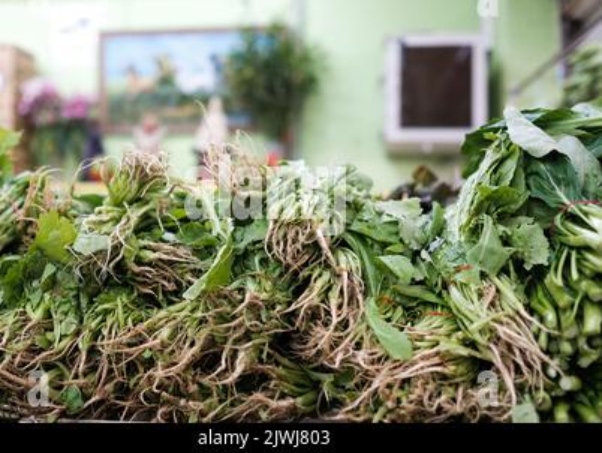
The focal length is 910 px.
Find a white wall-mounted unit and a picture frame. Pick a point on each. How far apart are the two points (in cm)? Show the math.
White wall-mounted unit: pixel (435, 92), depth ≈ 447.2 cm
Picture frame: pixel (165, 77), depth ≈ 487.8 cm
Offset across the image ≈ 137.0 cm
Depth offset = 487.8 − 447.2 = 40.6 cm
Straight-line distance = √(offset across the image² + depth offset²) = √(137.0² + 40.6²) = 142.9 cm
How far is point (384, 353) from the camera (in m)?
2.04
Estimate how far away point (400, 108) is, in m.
4.51
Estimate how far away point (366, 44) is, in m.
4.88
